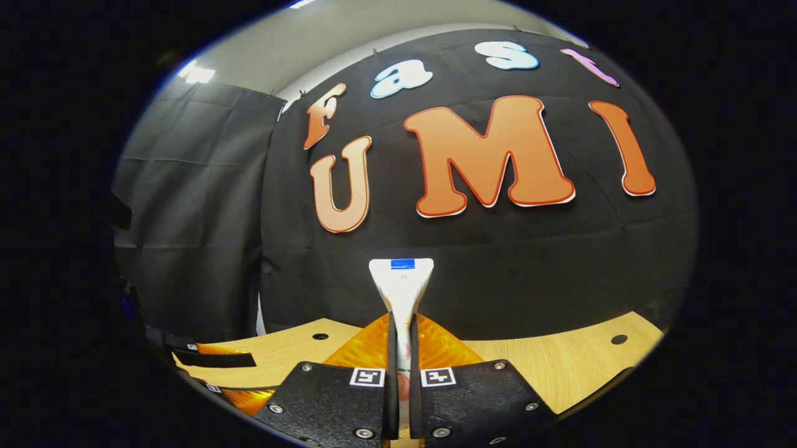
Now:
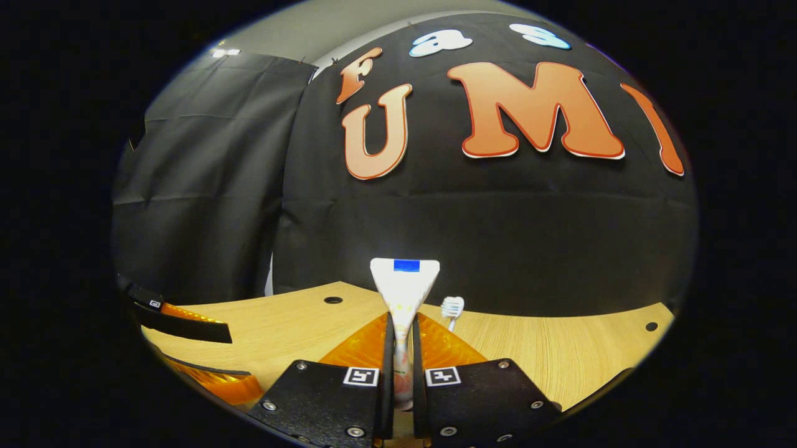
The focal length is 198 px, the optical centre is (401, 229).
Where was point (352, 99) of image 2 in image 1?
[318, 145]
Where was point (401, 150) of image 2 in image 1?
[364, 208]
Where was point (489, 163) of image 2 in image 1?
[440, 220]
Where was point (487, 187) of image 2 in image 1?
[440, 242]
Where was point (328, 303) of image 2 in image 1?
[316, 339]
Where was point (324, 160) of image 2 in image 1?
[296, 210]
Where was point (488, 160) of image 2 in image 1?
[440, 218]
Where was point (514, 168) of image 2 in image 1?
[463, 224]
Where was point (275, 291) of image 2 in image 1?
[267, 331]
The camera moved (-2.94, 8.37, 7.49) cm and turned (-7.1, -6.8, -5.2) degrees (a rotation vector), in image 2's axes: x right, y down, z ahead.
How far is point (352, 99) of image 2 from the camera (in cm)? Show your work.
Same point in image 1: (318, 145)
Lens distortion: too large to triangulate
Estimated depth: about 56.7 cm
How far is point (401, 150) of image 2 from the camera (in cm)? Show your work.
Same point in image 1: (364, 208)
Lens distortion: too large to triangulate
Estimated depth: about 46.9 cm
